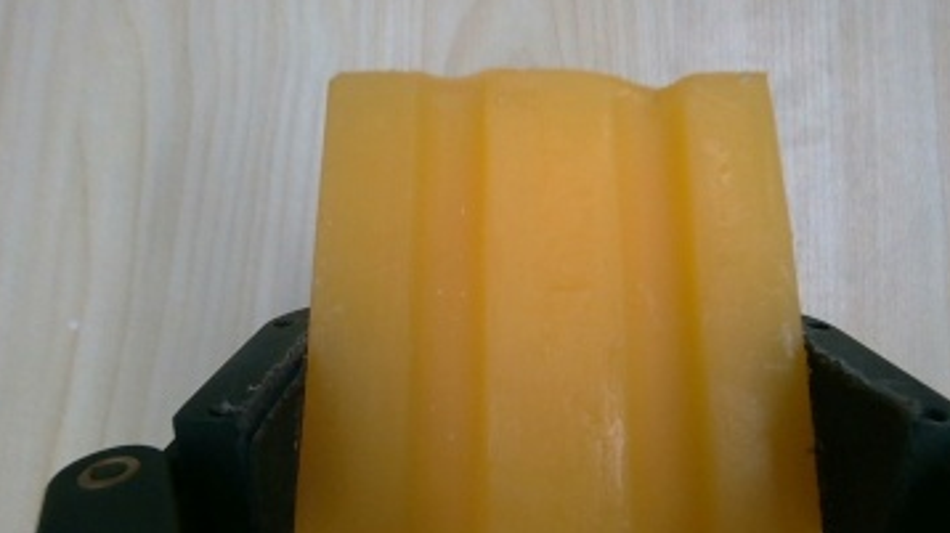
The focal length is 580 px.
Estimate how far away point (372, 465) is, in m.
0.073
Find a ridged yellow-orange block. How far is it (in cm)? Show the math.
Location: (553, 356)
Edges: (309, 346), (802, 346)
Span in pixels = 802 - 309 = 493 px
Actual span: about 6.5 cm
Distance from the camera = focal length * actual span / span in pixels = 580 * 6.5 / 493 = 7.6 cm
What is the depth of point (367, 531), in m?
0.072
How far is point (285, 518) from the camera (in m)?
0.075
